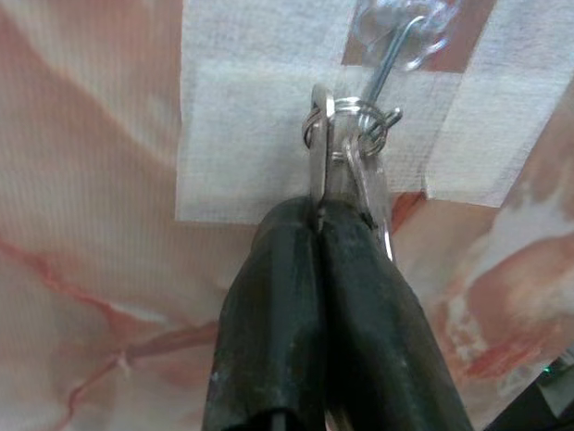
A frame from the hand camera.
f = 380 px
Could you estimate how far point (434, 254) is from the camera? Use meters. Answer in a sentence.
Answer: In camera coordinates, point (434, 254) has a depth of 0.141m.
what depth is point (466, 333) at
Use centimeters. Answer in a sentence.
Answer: Along the camera's viewing axis, point (466, 333) is 17.7cm out.
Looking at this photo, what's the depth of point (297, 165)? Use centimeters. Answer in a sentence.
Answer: From where the picture was taken, point (297, 165) is about 10.4cm away.
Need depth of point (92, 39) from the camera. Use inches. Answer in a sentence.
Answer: In this image, the depth of point (92, 39) is roughly 3.2in.
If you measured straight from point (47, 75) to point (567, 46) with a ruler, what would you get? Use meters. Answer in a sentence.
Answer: A string stretched from point (47, 75) to point (567, 46) would measure 0.136m.
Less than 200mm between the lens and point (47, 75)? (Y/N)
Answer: Y
